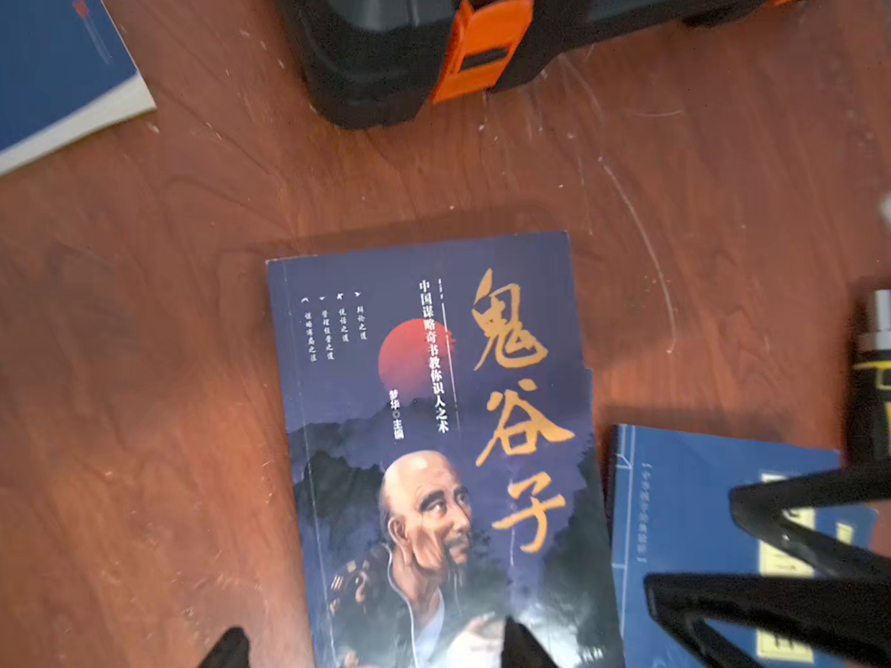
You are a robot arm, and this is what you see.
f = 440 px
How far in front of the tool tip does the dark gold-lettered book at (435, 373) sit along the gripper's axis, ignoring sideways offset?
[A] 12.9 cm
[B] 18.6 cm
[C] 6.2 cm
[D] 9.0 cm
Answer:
A
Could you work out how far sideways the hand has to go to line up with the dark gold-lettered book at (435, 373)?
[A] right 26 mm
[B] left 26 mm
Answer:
A
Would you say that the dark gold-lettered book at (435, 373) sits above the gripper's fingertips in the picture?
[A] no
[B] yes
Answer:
B
